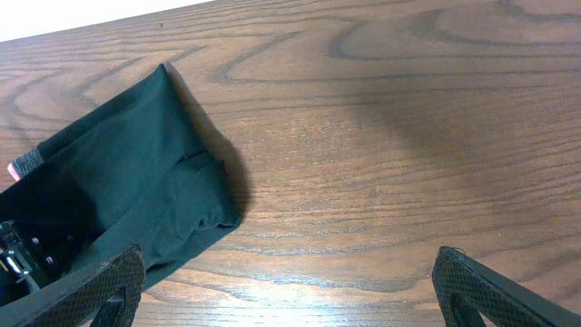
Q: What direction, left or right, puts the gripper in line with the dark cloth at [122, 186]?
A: left
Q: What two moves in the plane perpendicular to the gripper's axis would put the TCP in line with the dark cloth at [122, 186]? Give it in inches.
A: left 7 in; down 4 in
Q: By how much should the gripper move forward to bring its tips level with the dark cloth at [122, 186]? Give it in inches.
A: 8 in
